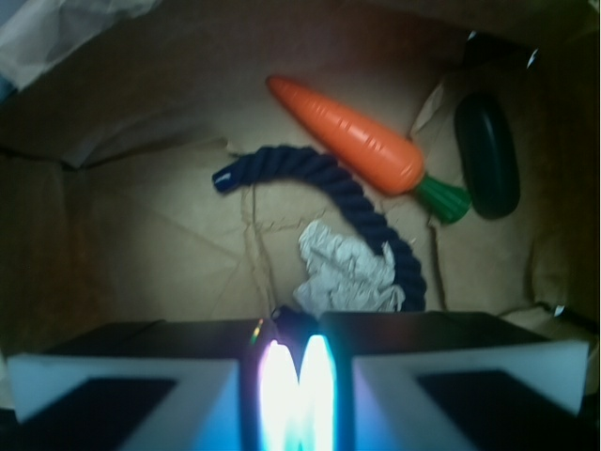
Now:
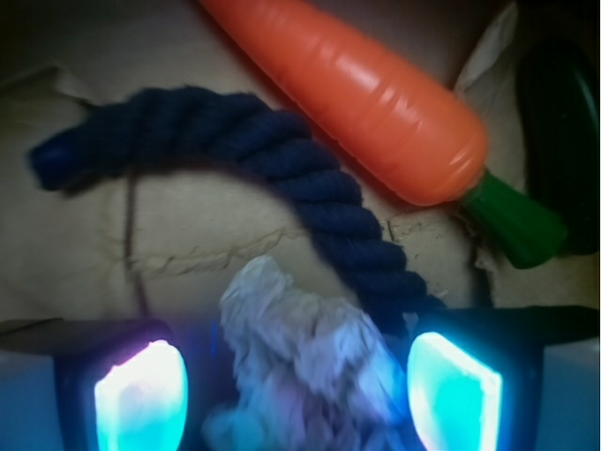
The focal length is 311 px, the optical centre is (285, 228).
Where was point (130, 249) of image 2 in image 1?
[254, 219]
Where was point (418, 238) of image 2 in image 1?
[397, 210]
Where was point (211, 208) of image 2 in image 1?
[291, 198]
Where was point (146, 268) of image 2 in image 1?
[262, 228]
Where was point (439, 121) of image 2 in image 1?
[395, 154]
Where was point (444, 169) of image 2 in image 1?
[399, 176]
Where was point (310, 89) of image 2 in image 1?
[336, 142]
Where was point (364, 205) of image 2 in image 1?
[365, 194]
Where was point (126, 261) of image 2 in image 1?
[253, 224]
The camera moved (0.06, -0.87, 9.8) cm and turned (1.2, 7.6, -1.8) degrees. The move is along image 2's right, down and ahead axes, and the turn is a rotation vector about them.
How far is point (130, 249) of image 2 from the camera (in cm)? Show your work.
Match in image 1: (254, 219)
Lens distortion: small
Corrected for the turn = (254, 219) rotated by (-1.2, -7.6, 1.8) degrees = (212, 224)
Disparity in x = 212 - 130 = 82 px
Pixels from centre = 212 - 285 = -73 px
Depth = (focal length × move right - pixels from centre × move ahead) / disparity = (311 × 0.06 - (-73) × 9.8) / 82 = (18.66 - (-715.4)) / 82 = 734.06 / 82 = 9.0 cm
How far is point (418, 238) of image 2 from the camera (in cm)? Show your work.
Match in image 1: (397, 210)
Lens distortion: small
Corrected for the turn = (397, 210) rotated by (-1.2, -7.6, 1.8) degrees = (353, 220)
Disparity in x = 353 - 418 = -65 px
Pixels from centre = 353 - 285 = 68 px
Depth = (focal length × move right - pixels from centre × move ahead) / disparity = (311 × 0.06 - 68 × 9.8) / (-65) = (18.66 - 666.4) / (-65) = -647.74 / (-65) = 10.0 cm
